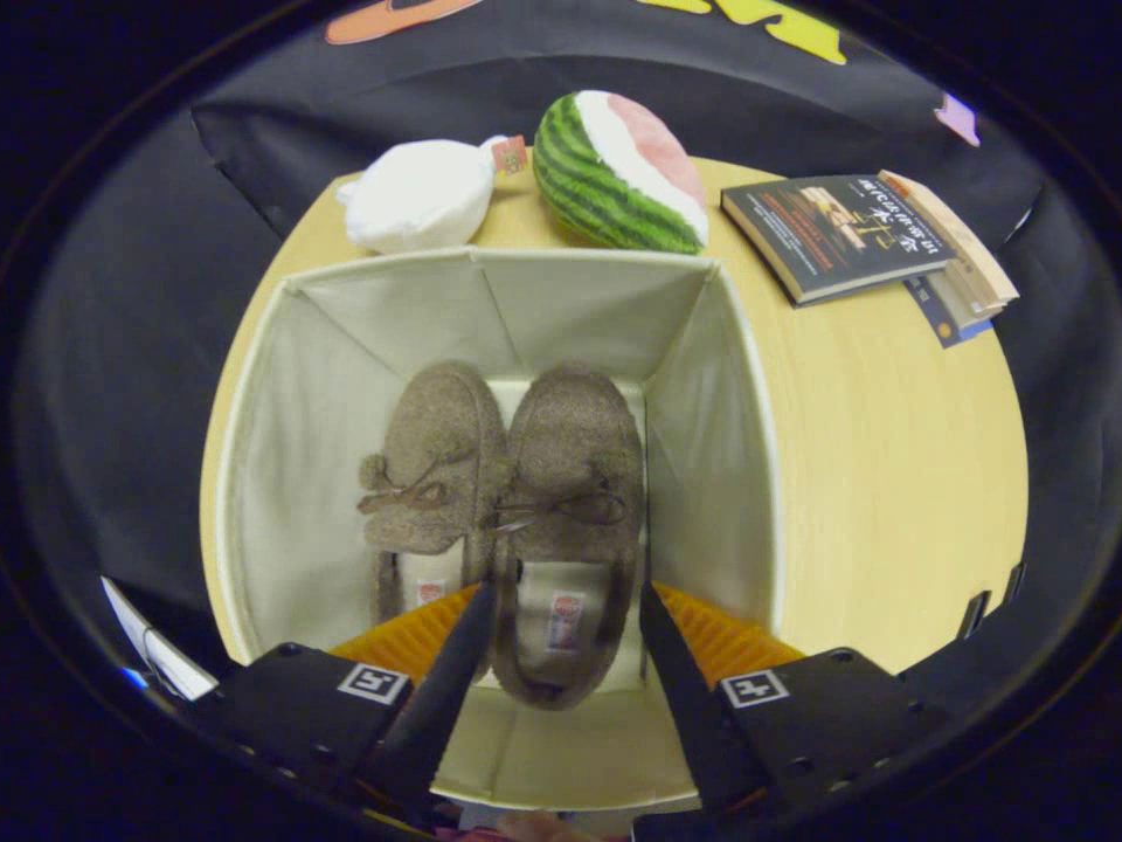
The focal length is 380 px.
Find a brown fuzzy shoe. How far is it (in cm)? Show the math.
Position in the image: (568, 512)
Endpoints: (495, 529), (638, 544)
Apparent size = sqrt((638 - 495)^2 + (544 - 529)^2) = 144 px
Physical size ≈ 7.3 cm
Distance from the camera = focal length * physical size / apparent size = 380 * 7.3 / 144 = 19.3 cm
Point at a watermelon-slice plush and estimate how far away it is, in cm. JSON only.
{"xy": [615, 171], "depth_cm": 22.1}
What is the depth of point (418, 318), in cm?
16.9
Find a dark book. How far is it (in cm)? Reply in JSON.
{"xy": [844, 237], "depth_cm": 27.4}
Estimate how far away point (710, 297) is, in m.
0.137
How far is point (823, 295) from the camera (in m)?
0.296
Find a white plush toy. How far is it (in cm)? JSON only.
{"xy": [417, 197], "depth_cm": 23.7}
